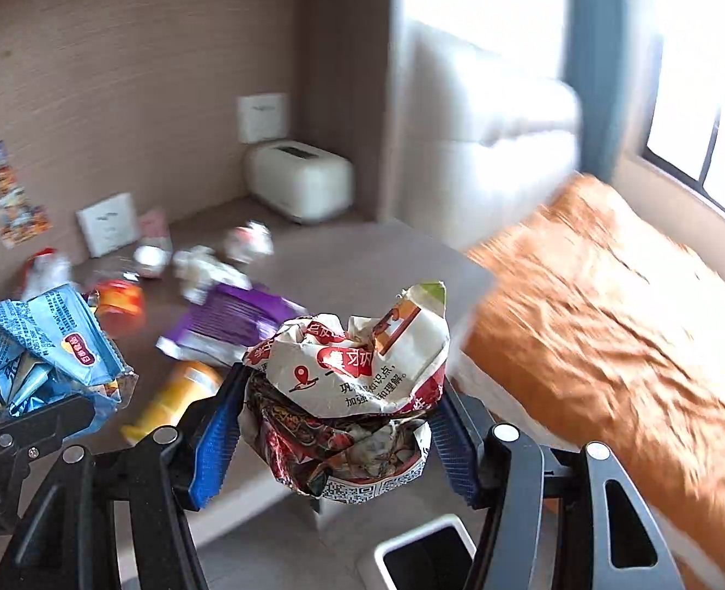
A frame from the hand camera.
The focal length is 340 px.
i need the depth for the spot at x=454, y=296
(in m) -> The depth is 0.397 m.
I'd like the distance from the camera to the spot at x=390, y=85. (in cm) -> About 37.8 cm from the camera.
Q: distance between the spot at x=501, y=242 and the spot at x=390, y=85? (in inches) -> Approximately 25.0 in.
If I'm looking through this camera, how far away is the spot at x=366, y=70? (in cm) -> It's 38.8 cm away.
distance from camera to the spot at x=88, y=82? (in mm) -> That's 257 mm.
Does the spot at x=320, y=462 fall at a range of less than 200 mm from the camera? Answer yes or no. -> yes
